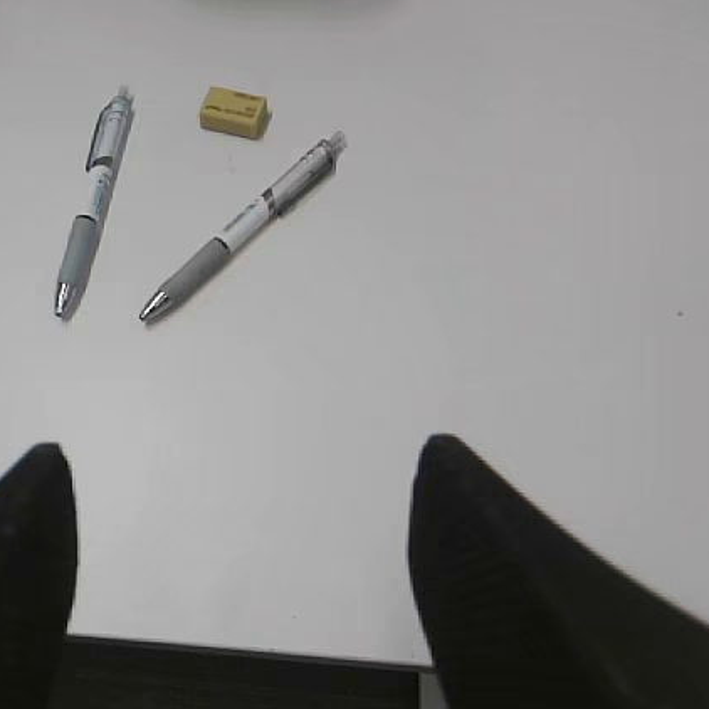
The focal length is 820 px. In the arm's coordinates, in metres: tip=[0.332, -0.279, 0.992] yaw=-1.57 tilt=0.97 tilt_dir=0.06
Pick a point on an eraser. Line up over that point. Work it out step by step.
Eraser: at (229, 111)
Where the gripper would land: (286, 695)
Offset right in the picture ~ -0.019 m
Offset up in the picture ~ 0.282 m
Picture right, in the arm's axes = (cos(yaw), sin(yaw)) = (cos(-1.57), sin(-1.57)) = (0.001, -1.000)
Picture up, in the arm's axes = (-sin(yaw), cos(yaw)) = (1.000, 0.001)
Move = offset right * picture right + offset up * picture up = -0.019 * (0.001, -1.000) + 0.282 * (1.000, 0.001) = (0.282, 0.019) m
Target = tip + move = (0.332, -0.279) + (0.282, 0.019) = (0.614, -0.260) m
Length of the move = sqrt(0.282**2 + 0.019**2) = 0.283 m
Lined up to begin with (within 0.02 m)? 0.283 >= 0.02, so no
